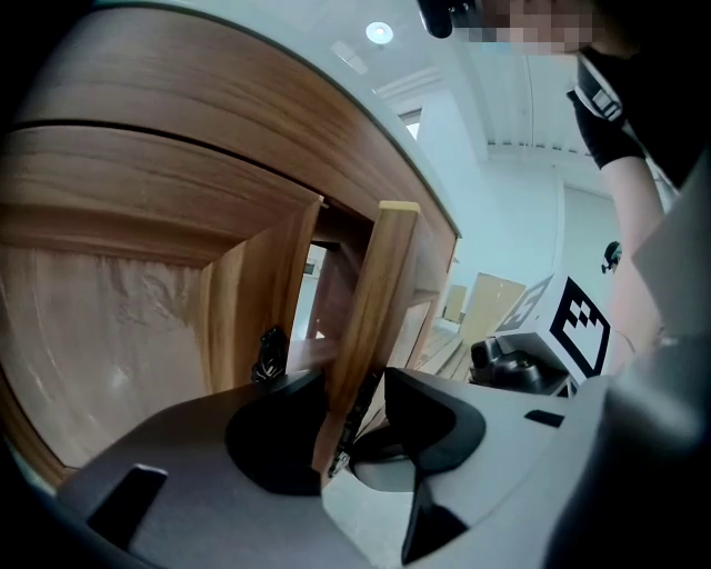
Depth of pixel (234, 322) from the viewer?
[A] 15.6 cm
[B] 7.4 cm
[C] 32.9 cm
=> B
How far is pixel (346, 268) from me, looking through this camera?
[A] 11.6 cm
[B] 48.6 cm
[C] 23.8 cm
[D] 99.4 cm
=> B
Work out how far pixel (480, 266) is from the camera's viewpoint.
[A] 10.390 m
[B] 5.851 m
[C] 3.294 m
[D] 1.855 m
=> D
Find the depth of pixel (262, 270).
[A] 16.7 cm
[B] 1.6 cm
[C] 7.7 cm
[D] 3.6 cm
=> C
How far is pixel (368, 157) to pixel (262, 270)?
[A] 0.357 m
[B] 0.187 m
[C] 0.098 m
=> C
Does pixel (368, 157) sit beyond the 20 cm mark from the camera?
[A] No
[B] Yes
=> A
